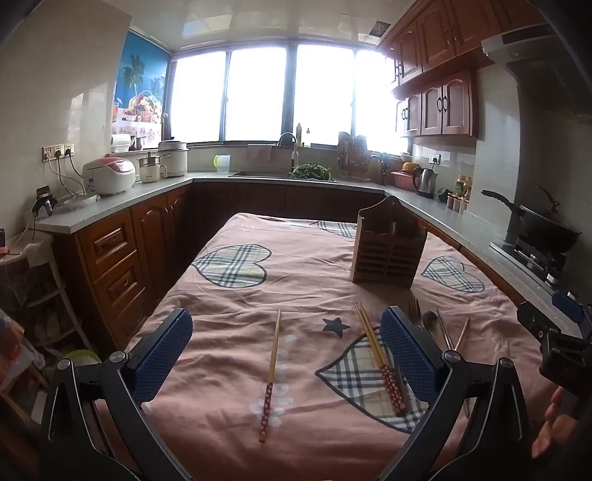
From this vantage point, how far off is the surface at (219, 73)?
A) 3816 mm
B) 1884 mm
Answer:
B) 1884 mm
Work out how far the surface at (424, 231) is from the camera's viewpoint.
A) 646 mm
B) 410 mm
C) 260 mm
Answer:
B) 410 mm
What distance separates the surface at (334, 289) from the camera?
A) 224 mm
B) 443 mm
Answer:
B) 443 mm
